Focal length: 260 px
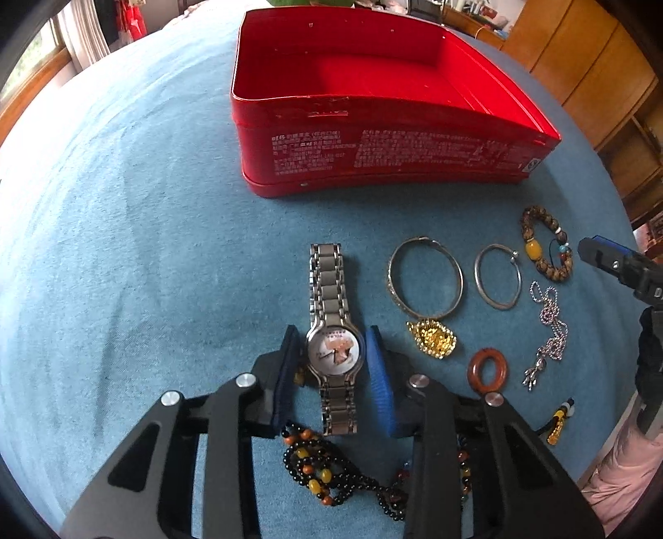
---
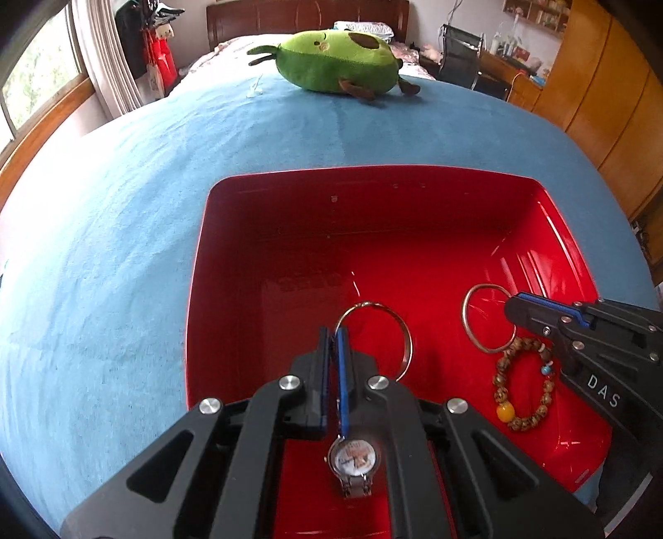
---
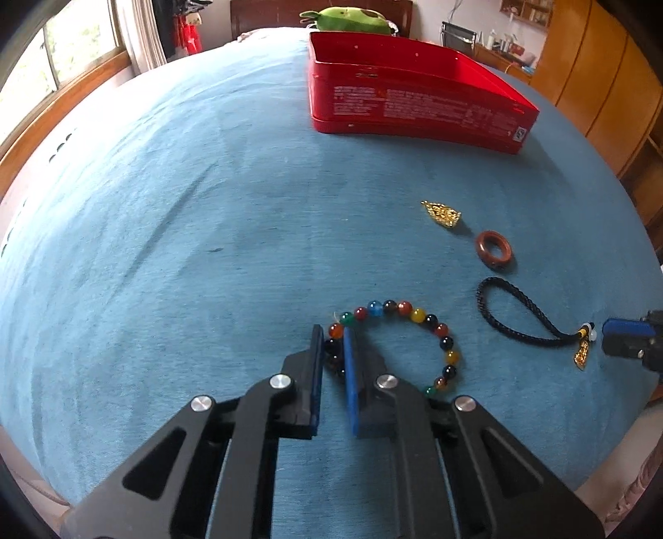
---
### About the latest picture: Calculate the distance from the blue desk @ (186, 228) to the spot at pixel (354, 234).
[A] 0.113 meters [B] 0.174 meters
A

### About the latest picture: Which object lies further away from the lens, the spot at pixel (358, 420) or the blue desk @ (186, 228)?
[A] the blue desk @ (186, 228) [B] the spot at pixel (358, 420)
A

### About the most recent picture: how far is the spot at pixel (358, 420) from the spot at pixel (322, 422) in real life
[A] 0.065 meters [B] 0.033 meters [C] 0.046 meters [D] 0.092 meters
C

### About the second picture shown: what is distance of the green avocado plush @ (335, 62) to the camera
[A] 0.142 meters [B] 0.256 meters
B

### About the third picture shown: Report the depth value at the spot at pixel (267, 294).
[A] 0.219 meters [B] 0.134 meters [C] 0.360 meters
B

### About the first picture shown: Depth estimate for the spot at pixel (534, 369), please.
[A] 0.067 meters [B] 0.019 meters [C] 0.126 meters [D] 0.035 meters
C

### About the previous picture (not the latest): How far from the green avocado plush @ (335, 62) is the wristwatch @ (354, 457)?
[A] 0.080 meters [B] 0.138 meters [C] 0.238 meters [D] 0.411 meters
D

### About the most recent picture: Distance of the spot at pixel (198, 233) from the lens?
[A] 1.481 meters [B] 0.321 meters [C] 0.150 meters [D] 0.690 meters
C

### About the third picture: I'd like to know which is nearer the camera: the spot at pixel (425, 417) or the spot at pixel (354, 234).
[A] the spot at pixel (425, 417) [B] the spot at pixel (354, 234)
A

